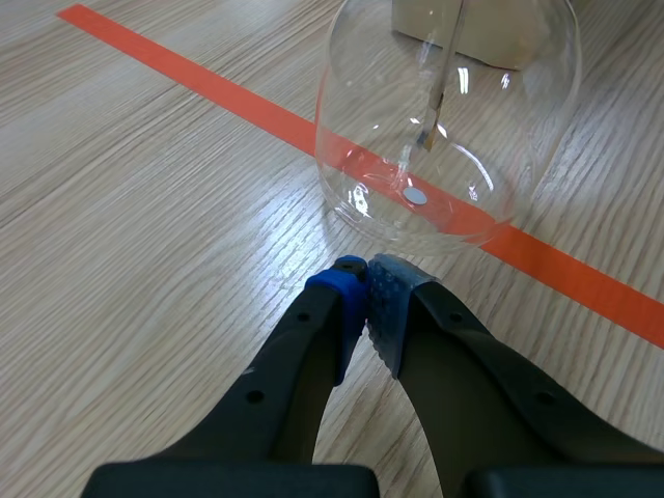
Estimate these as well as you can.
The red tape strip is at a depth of 164 millimetres.
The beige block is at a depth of 234 millimetres.
